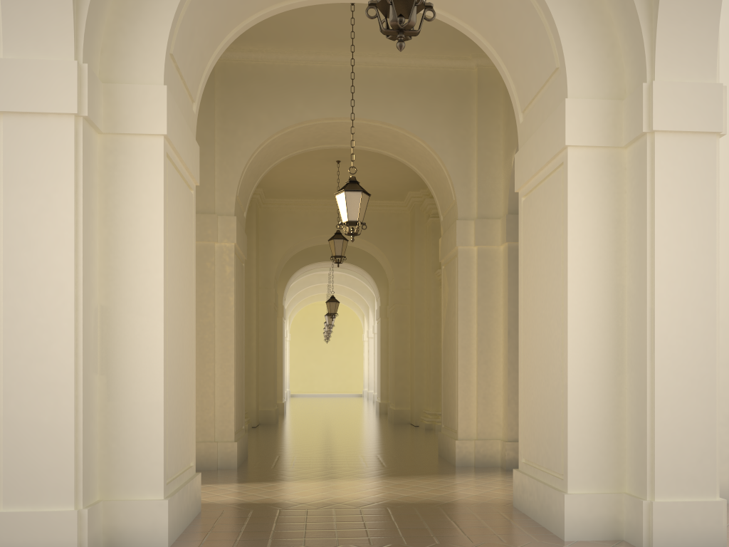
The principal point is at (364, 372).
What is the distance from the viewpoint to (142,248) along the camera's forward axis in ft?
17.7

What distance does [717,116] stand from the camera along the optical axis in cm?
532

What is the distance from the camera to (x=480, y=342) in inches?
397

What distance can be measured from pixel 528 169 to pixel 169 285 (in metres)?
3.89

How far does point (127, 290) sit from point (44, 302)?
0.68 metres

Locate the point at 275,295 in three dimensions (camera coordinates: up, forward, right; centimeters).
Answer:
(234, 1878, -267)

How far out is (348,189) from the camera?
8278 mm

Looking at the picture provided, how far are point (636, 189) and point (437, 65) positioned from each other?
19.0ft

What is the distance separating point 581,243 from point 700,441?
2.01 meters

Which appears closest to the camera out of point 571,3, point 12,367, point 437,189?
point 12,367

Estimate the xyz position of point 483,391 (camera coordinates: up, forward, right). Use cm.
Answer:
(-30, 1009, 193)

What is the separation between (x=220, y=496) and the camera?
768 centimetres

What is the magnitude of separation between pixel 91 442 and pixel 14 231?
1.79m

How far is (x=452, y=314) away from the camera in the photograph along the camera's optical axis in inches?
417

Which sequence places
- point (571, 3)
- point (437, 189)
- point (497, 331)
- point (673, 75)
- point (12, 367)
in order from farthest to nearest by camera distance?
point (437, 189), point (497, 331), point (571, 3), point (673, 75), point (12, 367)

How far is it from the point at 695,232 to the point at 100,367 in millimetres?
5248

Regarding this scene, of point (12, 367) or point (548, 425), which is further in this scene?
point (548, 425)

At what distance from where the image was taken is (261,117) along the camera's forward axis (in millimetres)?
9929

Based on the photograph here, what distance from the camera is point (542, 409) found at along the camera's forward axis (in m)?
6.30

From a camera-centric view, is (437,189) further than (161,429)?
Yes

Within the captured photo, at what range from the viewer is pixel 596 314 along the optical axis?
224 inches

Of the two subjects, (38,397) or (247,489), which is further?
(247,489)

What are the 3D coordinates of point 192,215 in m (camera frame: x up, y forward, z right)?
(1.68, 6.64, -1.83)
